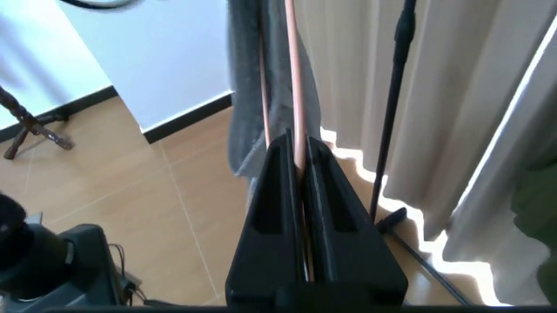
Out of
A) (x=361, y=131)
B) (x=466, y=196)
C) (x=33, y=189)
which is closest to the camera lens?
(x=466, y=196)

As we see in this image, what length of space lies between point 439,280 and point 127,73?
66.86 inches

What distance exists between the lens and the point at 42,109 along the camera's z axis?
207.1 centimetres

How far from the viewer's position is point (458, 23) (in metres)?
0.589

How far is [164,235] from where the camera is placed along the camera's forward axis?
50.44 inches

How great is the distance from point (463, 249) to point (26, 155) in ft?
8.515

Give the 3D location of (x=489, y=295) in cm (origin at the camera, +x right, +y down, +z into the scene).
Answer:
(65.2, 42.6, 85.6)

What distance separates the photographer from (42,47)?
6.114 feet

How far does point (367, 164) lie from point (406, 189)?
0.601 ft

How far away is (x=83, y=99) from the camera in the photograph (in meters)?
2.158

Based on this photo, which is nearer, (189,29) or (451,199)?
(451,199)

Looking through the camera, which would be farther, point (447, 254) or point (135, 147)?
point (135, 147)

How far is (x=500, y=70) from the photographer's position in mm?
561

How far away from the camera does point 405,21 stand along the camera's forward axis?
49.1cm

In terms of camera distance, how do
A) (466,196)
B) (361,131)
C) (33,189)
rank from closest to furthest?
(466,196)
(361,131)
(33,189)

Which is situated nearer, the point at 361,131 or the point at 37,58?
the point at 361,131

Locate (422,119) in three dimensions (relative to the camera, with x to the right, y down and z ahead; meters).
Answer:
(0.421, -0.108, 0.815)

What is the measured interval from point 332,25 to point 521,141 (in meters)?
0.611

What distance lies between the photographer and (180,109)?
1.799 metres

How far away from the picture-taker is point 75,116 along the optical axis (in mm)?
2146

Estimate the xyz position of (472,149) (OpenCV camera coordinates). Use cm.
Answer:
(50.3, -1.8, 72.2)

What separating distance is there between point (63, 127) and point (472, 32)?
2502mm

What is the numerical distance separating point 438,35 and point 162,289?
1.240 meters
